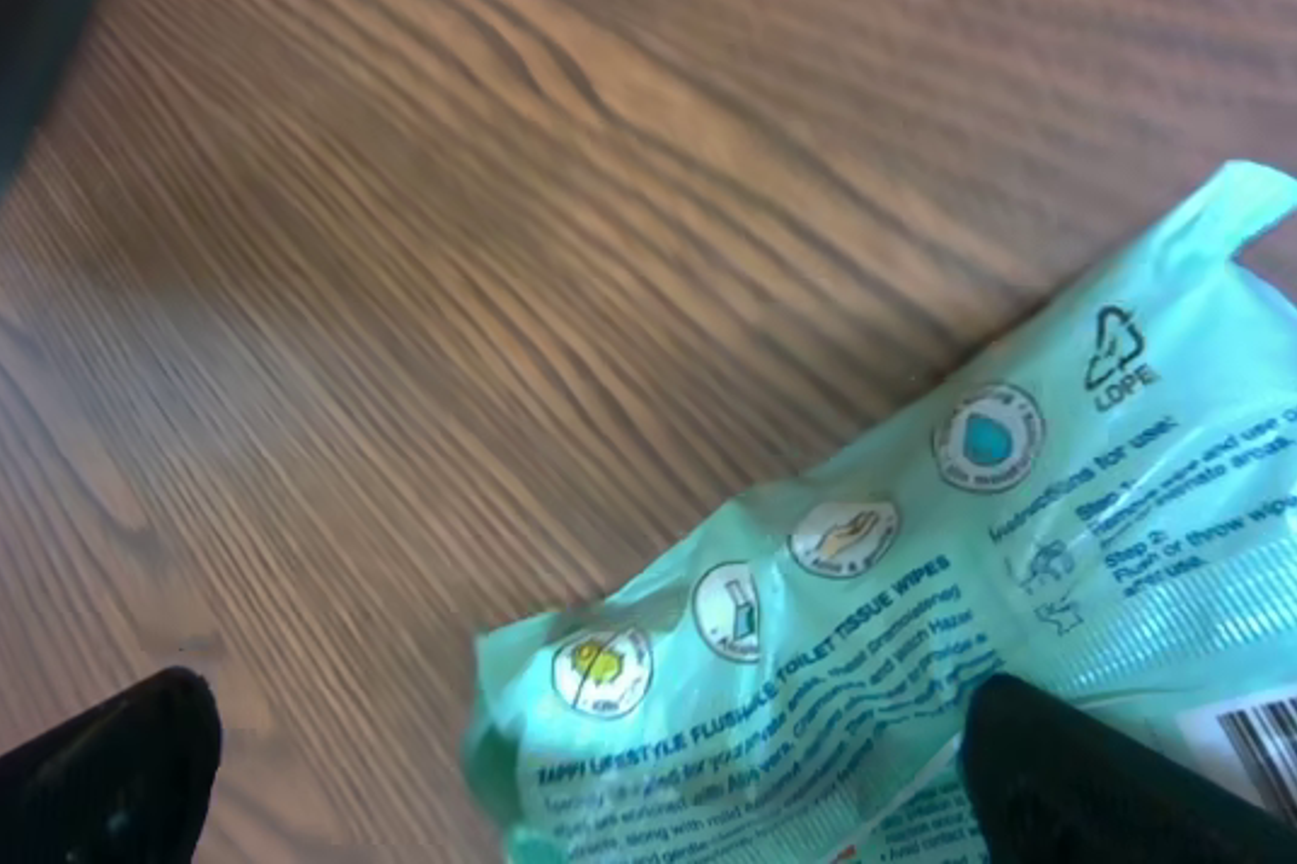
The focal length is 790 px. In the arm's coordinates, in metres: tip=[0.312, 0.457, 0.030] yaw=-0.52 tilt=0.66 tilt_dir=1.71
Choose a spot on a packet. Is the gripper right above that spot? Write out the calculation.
Packet: pixel (1182, 572)
Going straight down, the gripper lands at: (677, 666)
Error right in the image ≈ 0.063 m
Error up in the image ≈ 0.018 m
Image right, in the arm's axes = (cos(yaw), sin(yaw)) = (cos(-0.52), sin(-0.52)) = (0.868, -0.497)
Image up, in the arm's axes = (-sin(yaw), cos(yaw)) = (0.497, 0.868)
Move = error right × image right + error up × image up = 0.063 × (0.868, -0.497) + 0.018 × (0.497, 0.868) = (0.064, -0.016) m
New position = tip + move = (0.312, 0.457) + (0.064, -0.016) = (0.376, 0.441) m
Distance to move = √(0.064² + (-0.016)²) = 0.066 m
Lined up (within 0.02 m)? 0.066 ≥ 0.02, so no
